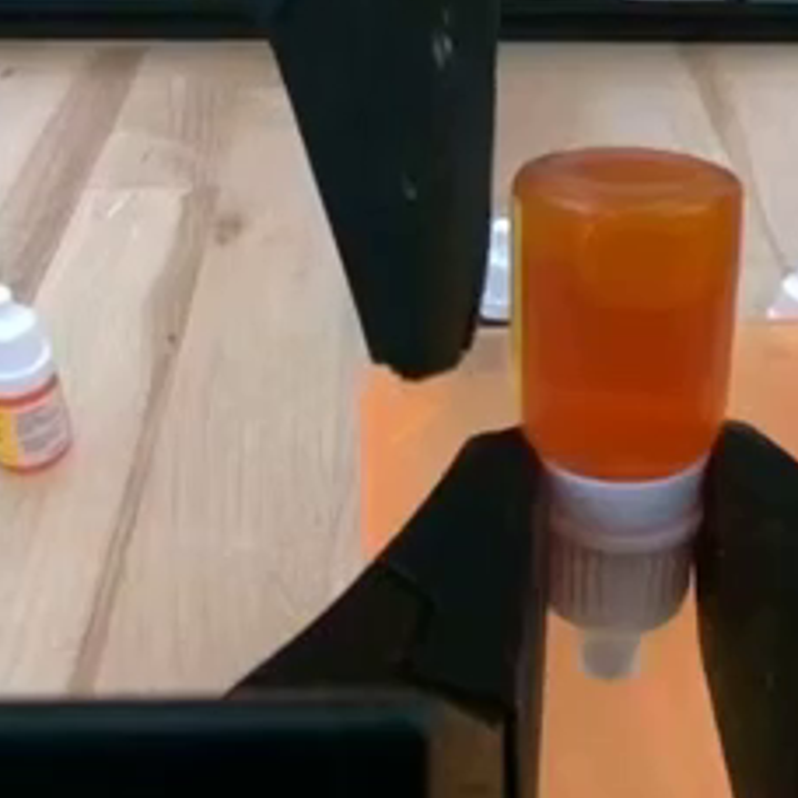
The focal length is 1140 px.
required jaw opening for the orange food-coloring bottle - 18 mm
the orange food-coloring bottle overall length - 28 mm
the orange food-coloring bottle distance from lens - 87 mm
